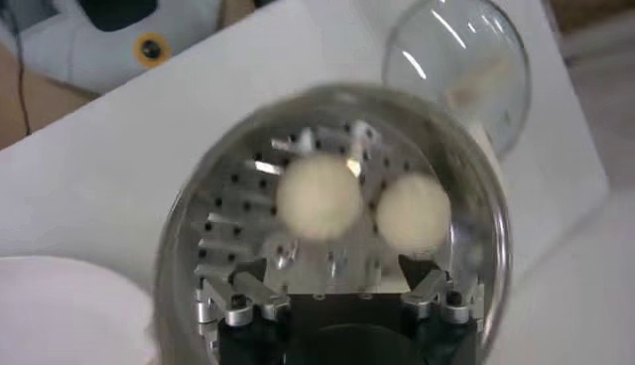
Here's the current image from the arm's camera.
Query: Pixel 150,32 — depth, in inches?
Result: 32.4 in
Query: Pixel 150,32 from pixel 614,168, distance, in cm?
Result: 114.3 cm
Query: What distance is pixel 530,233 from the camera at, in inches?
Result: 23.5 in
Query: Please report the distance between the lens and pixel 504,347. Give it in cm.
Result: 51.2 cm
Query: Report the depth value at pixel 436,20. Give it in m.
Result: 0.506 m
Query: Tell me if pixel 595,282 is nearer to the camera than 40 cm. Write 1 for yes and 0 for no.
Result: 0
